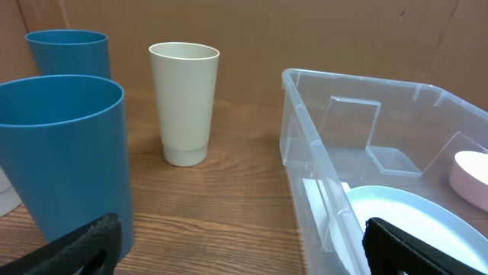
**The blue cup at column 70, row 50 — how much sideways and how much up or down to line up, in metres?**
left by 0.206 and up by 0.037

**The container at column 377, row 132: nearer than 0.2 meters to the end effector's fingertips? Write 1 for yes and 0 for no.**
0

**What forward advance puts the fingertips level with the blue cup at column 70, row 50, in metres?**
0.235

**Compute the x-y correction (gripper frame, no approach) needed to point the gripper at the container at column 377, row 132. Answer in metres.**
right by 0.243 and down by 0.118

